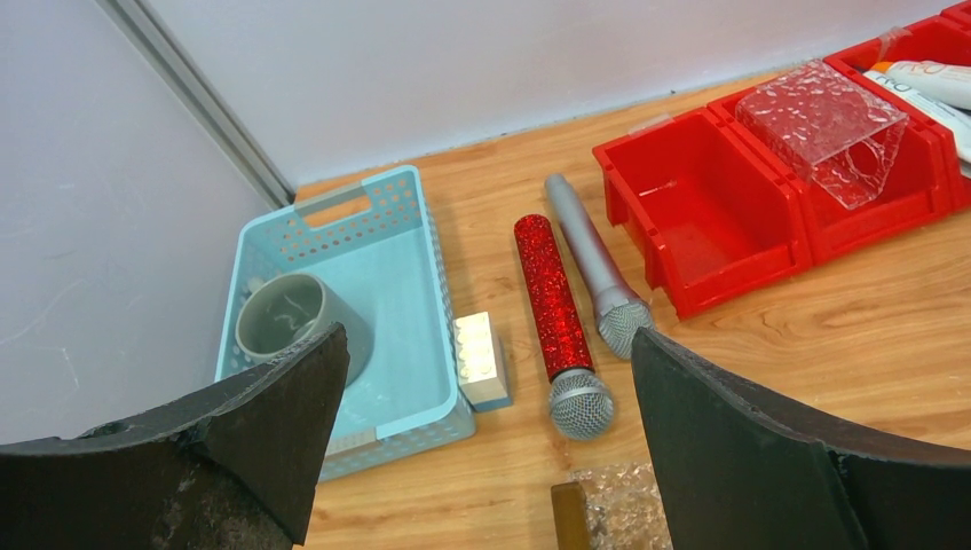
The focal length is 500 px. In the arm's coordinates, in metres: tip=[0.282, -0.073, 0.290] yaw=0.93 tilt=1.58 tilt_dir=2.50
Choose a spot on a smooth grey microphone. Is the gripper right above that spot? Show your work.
Smooth grey microphone: at (622, 312)
Going straight down, the gripper lands at: (574, 512)
Gap right in the image ≈ 0.052 m
Gap up in the image ≈ 0.157 m
Image right, in the arm's axes = (cos(yaw), sin(yaw)) = (cos(0.93), sin(0.93)) = (0.598, 0.802)
Image up, in the arm's axes = (-sin(yaw), cos(yaw)) = (-0.802, 0.598)
Move = gap right × image right + gap up × image up = 0.052 × (0.598, 0.802) + 0.157 × (-0.802, 0.598) = (-0.095, 0.136) m
Target = tip + move = (0.282, -0.073) + (-0.095, 0.136) = (0.187, 0.063) m
Length of the move = √((-0.095)² + 0.136²) = 0.166 m
Lined up (within 0.02 m)? 0.166 ≥ 0.02, so no
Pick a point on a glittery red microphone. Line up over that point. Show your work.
Glittery red microphone: at (581, 401)
Going straight down, the gripper lands at: (574, 512)
Gap right in the image ≈ 0.011 m
Gap up in the image ≈ 0.083 m
Image right, in the arm's axes = (cos(yaw), sin(yaw)) = (cos(0.93), sin(0.93)) = (0.598, 0.802)
Image up, in the arm's axes = (-sin(yaw), cos(yaw)) = (-0.802, 0.598)
Move = gap right × image right + gap up × image up = 0.011 × (0.598, 0.802) + 0.083 × (-0.802, 0.598) = (-0.060, 0.058) m
Target = tip + move = (0.282, -0.073) + (-0.060, 0.058) = (0.222, -0.015) m
Length of the move = √((-0.060)² + 0.058²) = 0.083 m
Lined up already (within 0.02 m)? 0.083 ≥ 0.02, so no
